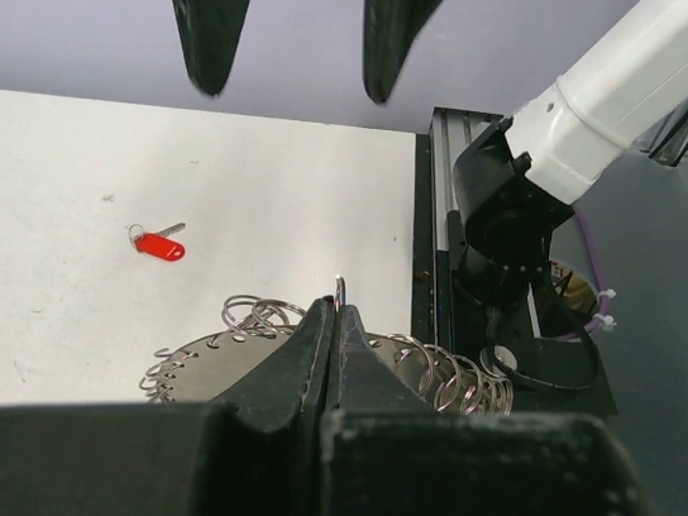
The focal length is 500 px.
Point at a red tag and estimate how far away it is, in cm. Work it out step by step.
Pixel: (154, 244)
Opposite edges: (136, 238), (183, 255)
Size in pixels = sqrt((183 - 136)^2 + (255 - 238)^2) = 50 px
Real size ≈ 4.9 cm
Distance = focal length * real size / size in pixels = 500 * 4.9 / 50 = 49.0 cm
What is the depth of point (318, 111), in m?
0.68
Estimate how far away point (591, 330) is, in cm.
43.3
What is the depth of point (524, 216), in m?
0.34
